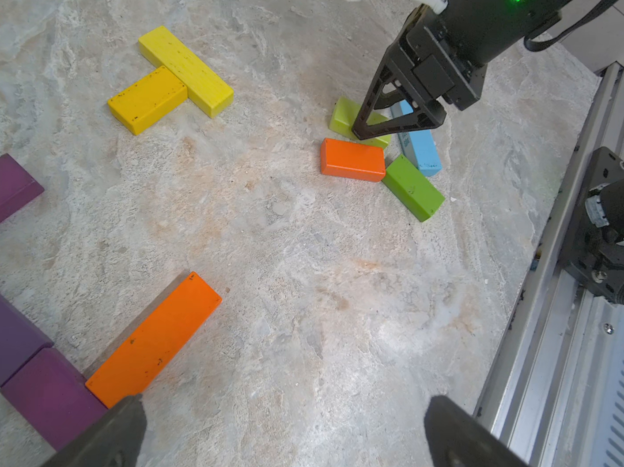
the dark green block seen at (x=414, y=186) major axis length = 5.9 cm.
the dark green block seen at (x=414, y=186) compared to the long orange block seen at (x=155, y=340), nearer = The long orange block.
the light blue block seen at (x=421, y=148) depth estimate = 29.6 cm.
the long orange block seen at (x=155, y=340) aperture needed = 2.9 cm.
